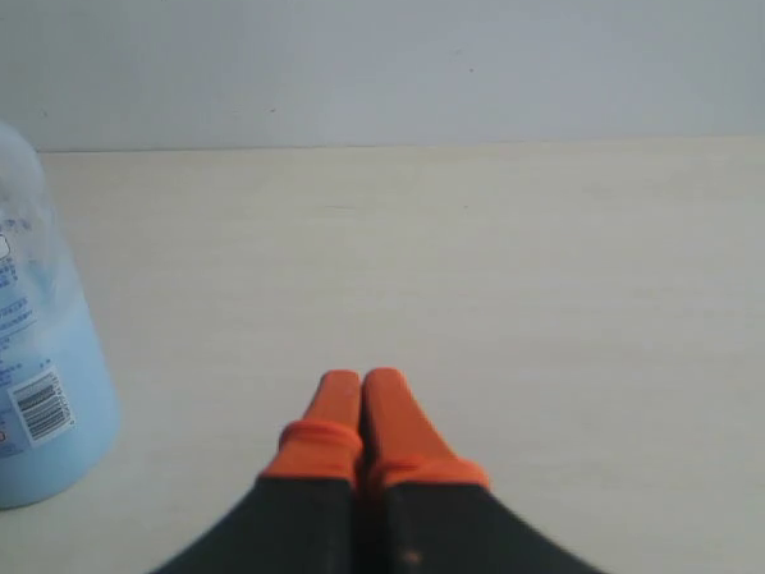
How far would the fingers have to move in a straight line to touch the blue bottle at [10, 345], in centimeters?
21.3 cm

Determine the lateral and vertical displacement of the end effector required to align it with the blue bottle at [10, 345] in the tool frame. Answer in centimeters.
left by 14.7 cm and down by 6.4 cm

